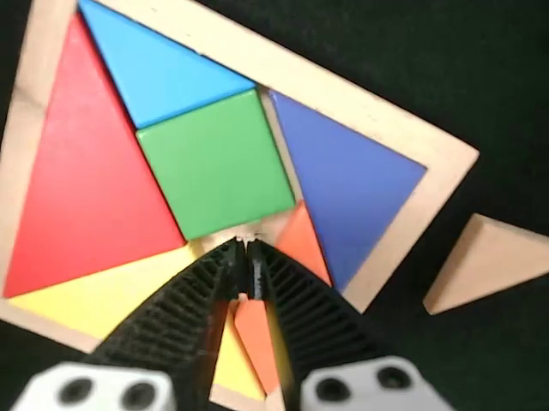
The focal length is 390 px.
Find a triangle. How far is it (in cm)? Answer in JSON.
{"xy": [165, 80], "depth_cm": 10.2}
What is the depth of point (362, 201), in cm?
11.3
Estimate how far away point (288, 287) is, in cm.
10.9
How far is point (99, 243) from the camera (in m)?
0.120
